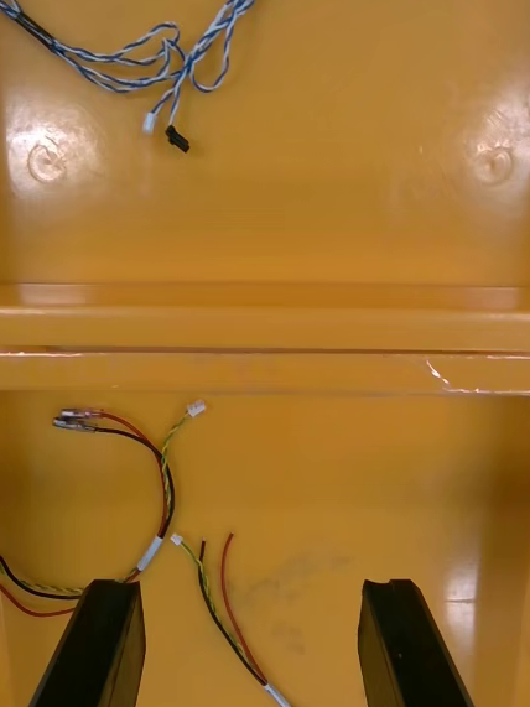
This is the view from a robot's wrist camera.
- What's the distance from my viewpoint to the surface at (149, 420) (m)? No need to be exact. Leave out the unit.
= 0.25
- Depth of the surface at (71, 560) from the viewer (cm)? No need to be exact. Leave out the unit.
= 27
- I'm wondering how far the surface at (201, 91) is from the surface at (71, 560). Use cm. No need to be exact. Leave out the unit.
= 25
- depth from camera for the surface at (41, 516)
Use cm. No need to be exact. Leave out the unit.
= 26
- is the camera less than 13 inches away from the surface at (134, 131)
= Yep.
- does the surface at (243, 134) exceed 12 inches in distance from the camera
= Nope.
